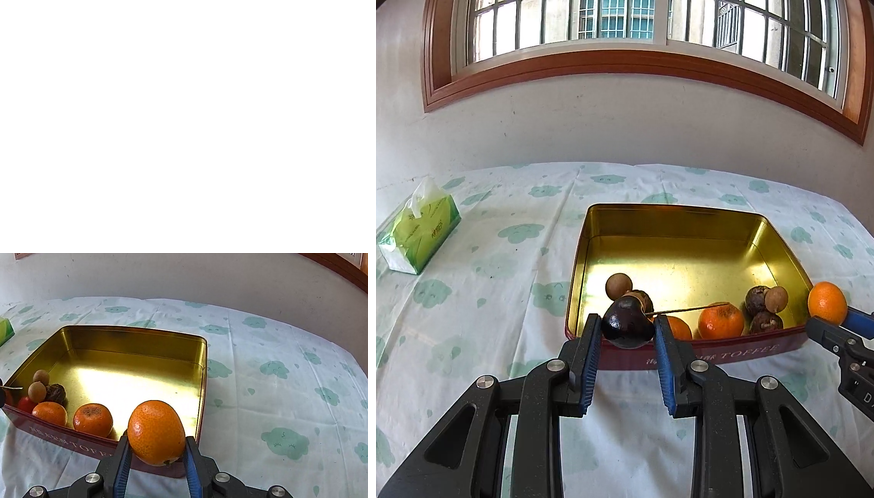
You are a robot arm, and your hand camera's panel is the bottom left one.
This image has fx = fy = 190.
- How far away from the viewer does the round orange tangerine at (156, 432) sit?
(a) 40 cm (b) 79 cm (c) 10 cm (d) 20 cm
- c
- Would a 7 cm slot accommodate the round orange tangerine at (156, 432) widthwise?
(a) No (b) Yes
- b
